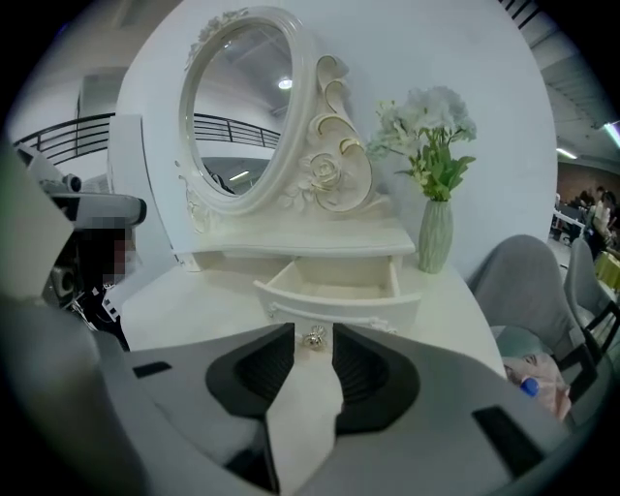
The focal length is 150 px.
**How distant is the spot at x=364, y=167 from the spot at x=357, y=182?
[a] 58 mm
[b] 30 mm**
[b] 30 mm

**How distant is the spot at x=214, y=221 from the spot at x=262, y=136?
[a] 28584 mm
[b] 5161 mm
[c] 9131 mm
[d] 16156 mm**
[b] 5161 mm

**How distant is the spot at x=210, y=304 from the spot at x=211, y=327?
[a] 76 mm
[b] 37 mm
[c] 312 mm
[d] 154 mm**
[a] 76 mm

**I need to know which is nearer the camera, the spot at x=214, y=221 or the spot at x=210, y=304.
[a] the spot at x=214, y=221
[b] the spot at x=210, y=304**
[b] the spot at x=210, y=304

**Tell me if the spot at x=364, y=167 is nearer to the camera than 390 mm.
[a] Yes
[b] No**
[a] Yes

**How far away from the viewer does the spot at x=211, y=327 sit?
[a] 211 mm
[b] 144 mm**
[a] 211 mm

**what depth is the spot at x=262, y=136 at
[a] 3915 mm
[b] 7144 mm**
[a] 3915 mm

